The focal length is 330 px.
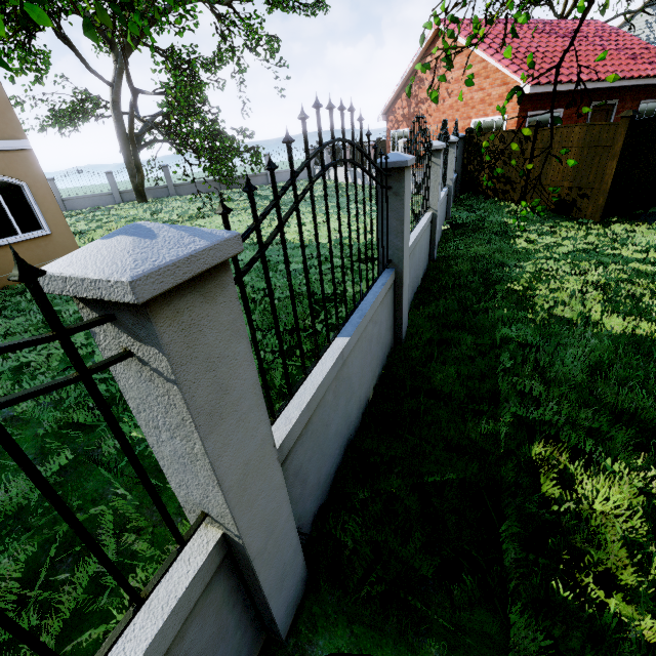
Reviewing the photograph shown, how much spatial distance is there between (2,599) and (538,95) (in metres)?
18.8

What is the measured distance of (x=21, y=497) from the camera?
290 cm

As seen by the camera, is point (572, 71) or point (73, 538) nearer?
point (73, 538)

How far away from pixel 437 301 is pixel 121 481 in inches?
206

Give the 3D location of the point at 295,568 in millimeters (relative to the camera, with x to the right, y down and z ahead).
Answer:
(-213, 1589, 2168)

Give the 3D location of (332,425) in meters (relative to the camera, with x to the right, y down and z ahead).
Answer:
(0.04, 0.86, 2.89)

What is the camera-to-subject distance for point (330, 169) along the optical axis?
24.2 metres

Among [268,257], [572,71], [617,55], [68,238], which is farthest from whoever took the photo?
[617,55]

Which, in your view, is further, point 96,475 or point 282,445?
point 96,475

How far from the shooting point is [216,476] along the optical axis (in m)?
1.32

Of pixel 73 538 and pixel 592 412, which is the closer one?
pixel 73 538

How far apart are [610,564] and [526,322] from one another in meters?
3.53

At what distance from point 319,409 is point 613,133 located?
10.9m

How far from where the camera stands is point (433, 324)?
5.34m

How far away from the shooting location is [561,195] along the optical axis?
9.90 meters

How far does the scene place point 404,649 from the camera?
2045mm

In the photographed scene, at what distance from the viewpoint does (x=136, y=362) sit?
1.12 metres

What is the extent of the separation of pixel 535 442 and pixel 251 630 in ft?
9.01

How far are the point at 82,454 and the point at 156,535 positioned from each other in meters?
1.60

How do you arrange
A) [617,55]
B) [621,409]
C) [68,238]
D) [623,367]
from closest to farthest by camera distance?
1. [621,409]
2. [623,367]
3. [68,238]
4. [617,55]

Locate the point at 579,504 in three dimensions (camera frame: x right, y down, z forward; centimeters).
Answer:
(193, 136, 252)

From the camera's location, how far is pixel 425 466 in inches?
122

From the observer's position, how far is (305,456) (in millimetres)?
2430
